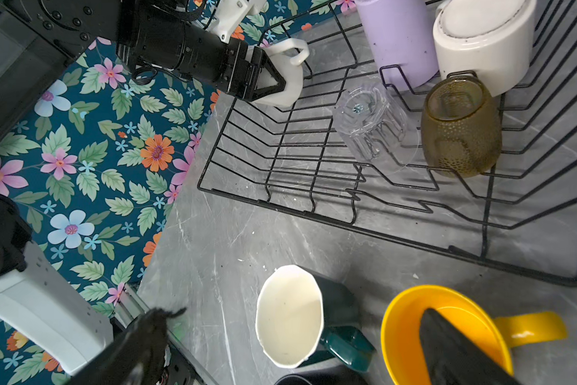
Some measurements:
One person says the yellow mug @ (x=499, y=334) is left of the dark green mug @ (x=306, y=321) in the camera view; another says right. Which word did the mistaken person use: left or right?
Left.

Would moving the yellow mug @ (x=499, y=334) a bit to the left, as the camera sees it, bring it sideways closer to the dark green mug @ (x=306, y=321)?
Yes.

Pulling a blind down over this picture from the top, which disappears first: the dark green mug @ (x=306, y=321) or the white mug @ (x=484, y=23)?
The white mug.

